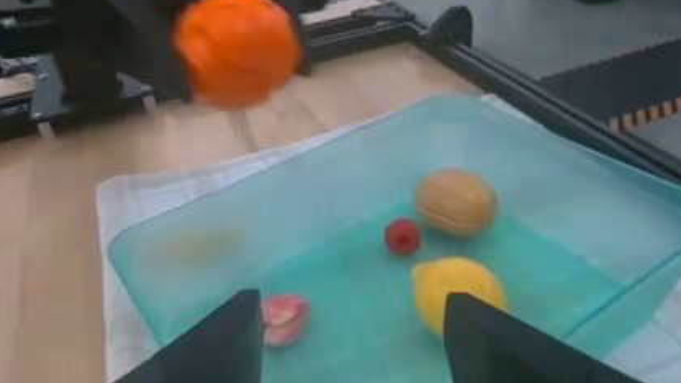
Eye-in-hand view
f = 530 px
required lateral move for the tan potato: right
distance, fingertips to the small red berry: 23.5 cm
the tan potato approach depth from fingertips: 22.1 cm
